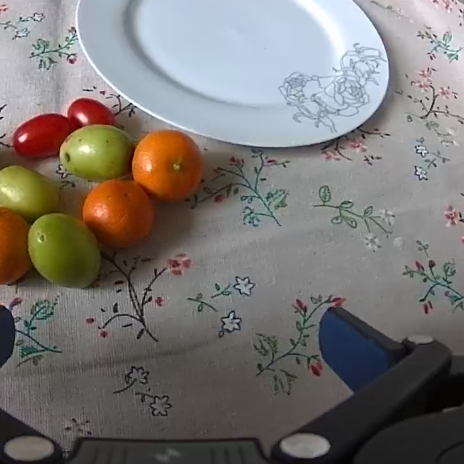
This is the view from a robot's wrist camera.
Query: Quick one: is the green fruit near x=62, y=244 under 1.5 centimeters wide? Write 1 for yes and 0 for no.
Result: 0
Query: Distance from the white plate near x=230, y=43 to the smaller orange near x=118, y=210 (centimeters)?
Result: 15.1
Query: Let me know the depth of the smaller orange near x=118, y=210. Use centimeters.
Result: 19.3
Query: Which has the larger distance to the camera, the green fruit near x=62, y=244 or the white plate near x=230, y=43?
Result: white plate
